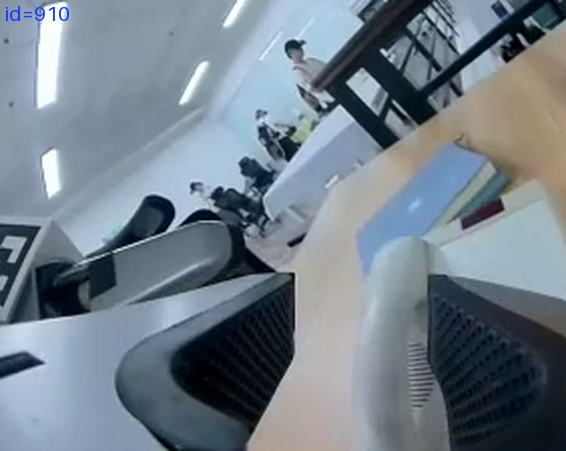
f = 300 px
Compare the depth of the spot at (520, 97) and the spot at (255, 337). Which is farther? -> The farther one is the spot at (520, 97).
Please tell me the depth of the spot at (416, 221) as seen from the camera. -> The camera is 37.1 cm from the spot at (416, 221).
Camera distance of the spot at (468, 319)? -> Depth: 7.8 cm.
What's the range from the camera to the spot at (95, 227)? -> It's about 516.5 cm away.
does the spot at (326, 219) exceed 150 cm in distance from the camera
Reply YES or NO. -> NO
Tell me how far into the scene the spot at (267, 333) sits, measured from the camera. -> Somewhere near 10.9 cm.
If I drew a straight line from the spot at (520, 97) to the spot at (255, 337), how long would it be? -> Estimated: 48.4 cm.
